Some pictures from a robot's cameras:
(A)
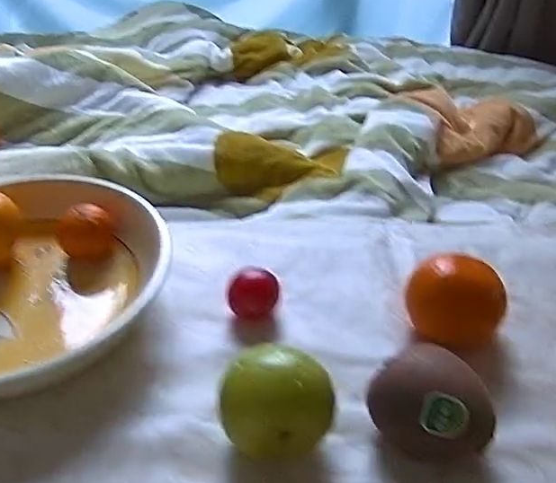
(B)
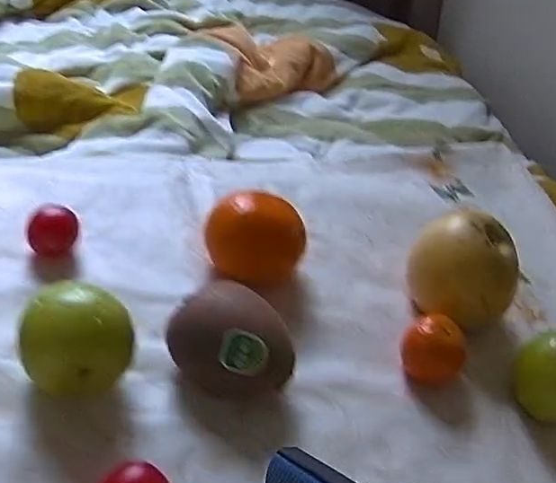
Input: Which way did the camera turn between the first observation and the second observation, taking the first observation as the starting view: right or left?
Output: right
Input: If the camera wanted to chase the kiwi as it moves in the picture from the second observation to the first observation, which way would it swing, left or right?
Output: right
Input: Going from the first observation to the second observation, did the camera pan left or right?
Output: right
